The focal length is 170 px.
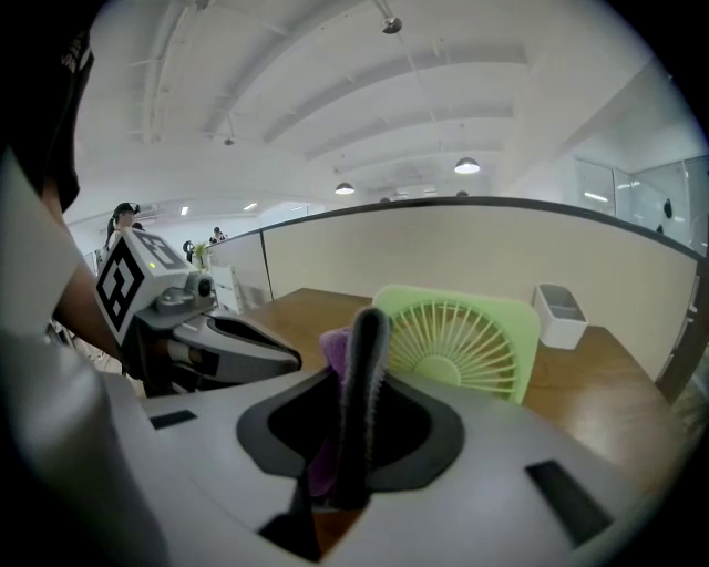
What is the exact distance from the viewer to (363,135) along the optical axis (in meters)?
3.155

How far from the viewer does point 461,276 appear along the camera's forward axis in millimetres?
363

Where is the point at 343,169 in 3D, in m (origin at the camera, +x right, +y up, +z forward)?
(-0.418, 3.564, 4.576)

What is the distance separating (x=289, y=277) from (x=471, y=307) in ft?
2.315

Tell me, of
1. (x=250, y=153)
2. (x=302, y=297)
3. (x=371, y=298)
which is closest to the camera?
(x=371, y=298)

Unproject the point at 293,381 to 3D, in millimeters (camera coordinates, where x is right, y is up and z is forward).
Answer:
(-36, -54, 82)

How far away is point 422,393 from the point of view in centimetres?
6.4

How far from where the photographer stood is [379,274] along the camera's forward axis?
476 mm

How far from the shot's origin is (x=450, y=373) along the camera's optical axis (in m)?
0.099

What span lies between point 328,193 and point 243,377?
5.809 m

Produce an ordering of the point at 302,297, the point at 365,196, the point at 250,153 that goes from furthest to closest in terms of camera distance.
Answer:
the point at 365,196
the point at 250,153
the point at 302,297

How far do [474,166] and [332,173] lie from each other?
4079mm

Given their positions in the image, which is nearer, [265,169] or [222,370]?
[222,370]

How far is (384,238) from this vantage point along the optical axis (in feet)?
1.451

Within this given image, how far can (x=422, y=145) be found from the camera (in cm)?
325.9

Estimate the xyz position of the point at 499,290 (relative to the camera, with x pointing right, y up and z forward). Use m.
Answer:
(0.332, -0.015, 0.322)

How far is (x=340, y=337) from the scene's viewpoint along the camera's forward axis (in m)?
0.105

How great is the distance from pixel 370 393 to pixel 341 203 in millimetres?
6053

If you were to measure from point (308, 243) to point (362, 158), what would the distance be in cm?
483.8

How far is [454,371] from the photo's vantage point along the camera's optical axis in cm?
9.8

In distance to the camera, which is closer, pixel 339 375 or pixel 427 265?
pixel 339 375

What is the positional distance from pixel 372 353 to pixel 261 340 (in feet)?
0.383

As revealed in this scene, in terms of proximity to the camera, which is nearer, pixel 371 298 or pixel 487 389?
pixel 487 389
